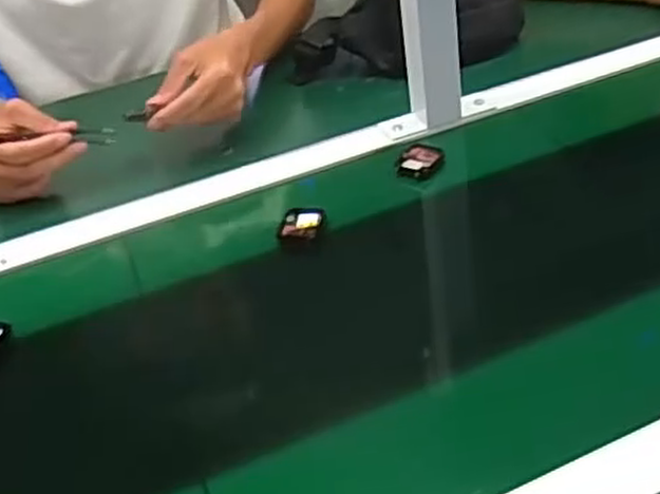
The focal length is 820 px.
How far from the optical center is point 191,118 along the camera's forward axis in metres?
0.786

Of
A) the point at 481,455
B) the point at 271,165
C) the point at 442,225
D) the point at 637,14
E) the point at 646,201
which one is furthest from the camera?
the point at 637,14

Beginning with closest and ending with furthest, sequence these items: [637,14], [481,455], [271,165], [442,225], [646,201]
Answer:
[481,455] → [646,201] → [271,165] → [442,225] → [637,14]

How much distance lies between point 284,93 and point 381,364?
377 millimetres

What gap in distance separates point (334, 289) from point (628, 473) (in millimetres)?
618

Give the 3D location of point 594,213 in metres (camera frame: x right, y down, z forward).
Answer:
(0.243, -0.031, 0.743)

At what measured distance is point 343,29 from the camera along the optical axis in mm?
893

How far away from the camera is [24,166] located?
0.751m

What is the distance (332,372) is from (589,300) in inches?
16.29

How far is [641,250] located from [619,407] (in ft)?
0.782

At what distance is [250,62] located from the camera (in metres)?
0.861

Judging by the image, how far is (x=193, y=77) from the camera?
79.5cm

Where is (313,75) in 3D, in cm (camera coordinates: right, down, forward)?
(-1.9, -19.2, 91.6)

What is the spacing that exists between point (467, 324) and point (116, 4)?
554 mm

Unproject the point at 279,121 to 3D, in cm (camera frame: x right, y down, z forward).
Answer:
(-5.6, -14.0, 91.8)

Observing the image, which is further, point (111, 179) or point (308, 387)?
point (308, 387)

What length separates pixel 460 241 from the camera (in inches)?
34.06

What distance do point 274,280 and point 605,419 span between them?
0.597 m

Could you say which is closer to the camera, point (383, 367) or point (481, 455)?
point (481, 455)

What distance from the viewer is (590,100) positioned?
1119mm

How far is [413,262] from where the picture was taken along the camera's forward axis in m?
1.049

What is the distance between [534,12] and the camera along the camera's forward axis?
108.3 centimetres

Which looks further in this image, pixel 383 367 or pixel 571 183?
pixel 383 367
